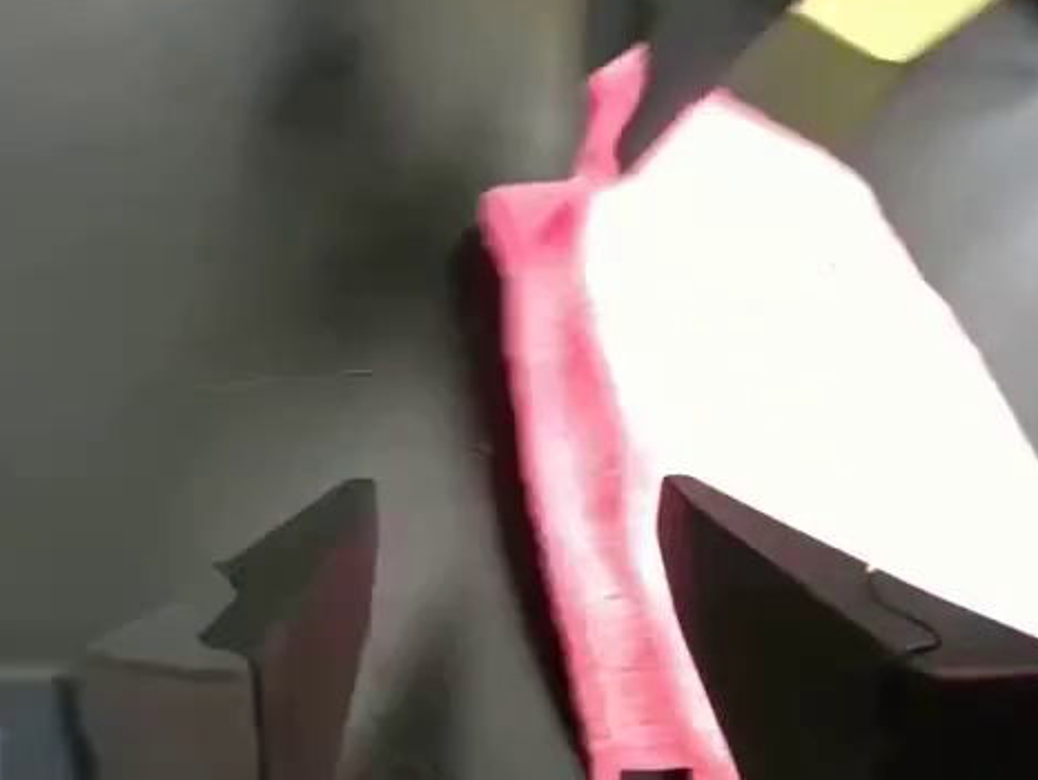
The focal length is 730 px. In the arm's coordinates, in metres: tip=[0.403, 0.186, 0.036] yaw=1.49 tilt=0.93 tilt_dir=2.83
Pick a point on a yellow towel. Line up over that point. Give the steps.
Yellow towel: at (892, 14)
Going straight down, the gripper lands at: (434, 580)
Gap right in the image ≈ 0.189 m
Gap up in the image ≈ 0.244 m
Image right, in the arm's axes = (cos(yaw), sin(yaw)) = (cos(1.49), sin(1.49)) = (0.081, 0.997)
Image up, in the arm's axes = (-sin(yaw), cos(yaw)) = (-0.997, 0.081)
Move = gap right × image right + gap up × image up = 0.189 × (0.081, 0.997) + 0.244 × (-0.997, 0.081) = (-0.228, 0.208) m
Target = tip + move = (0.403, 0.186) + (-0.228, 0.208) = (0.175, 0.394) m
Distance to move = √((-0.228)² + 0.208²) = 0.309 m
Already lined up (within 0.02 m)? 0.309 ≥ 0.02, so no
